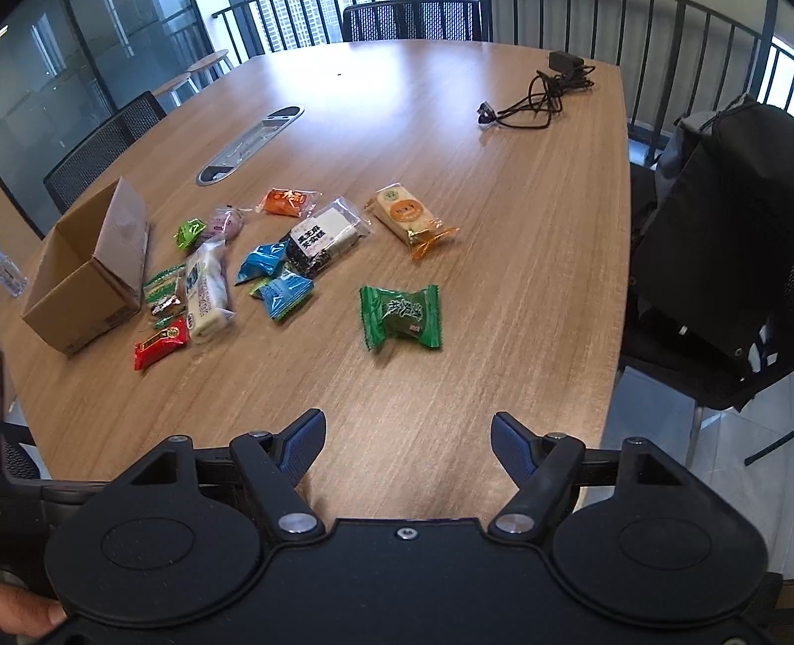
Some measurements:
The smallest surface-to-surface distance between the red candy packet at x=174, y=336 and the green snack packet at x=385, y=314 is 18.5 centimeters.
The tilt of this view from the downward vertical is 34°.
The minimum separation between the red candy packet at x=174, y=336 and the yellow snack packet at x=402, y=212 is 22.5 centimeters.
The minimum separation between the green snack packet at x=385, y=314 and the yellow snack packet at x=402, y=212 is 4.3 centimeters.
